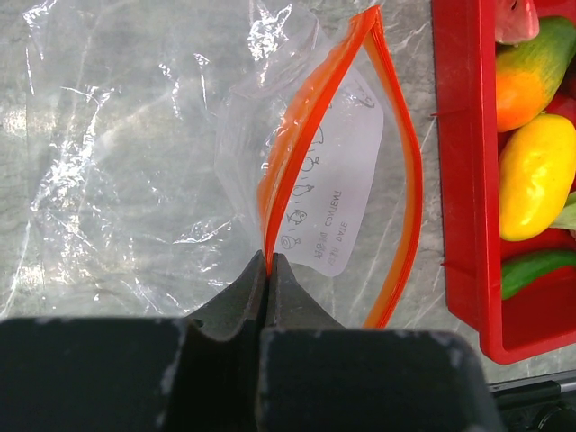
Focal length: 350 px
* **the spot at x=266, y=23 distance from viewpoint:** 28.4 cm
* **the spot at x=367, y=309 camera depth:** 34.7 cm
* **d(the spot at x=116, y=61, the spot at x=367, y=309):** 30.6 cm
* **further back: the spot at x=321, y=37 or the spot at x=494, y=386:** The spot at x=494, y=386
* **the spot at x=116, y=61 camera range:** 26.3 cm
* **the spot at x=64, y=126 range from camera:** 26.1 cm
* **camera-to-spot at x=23, y=175 distance:** 25.9 cm
* **estimated 3D distance, the spot at x=266, y=23 to the spot at x=64, y=126:** 17.6 cm
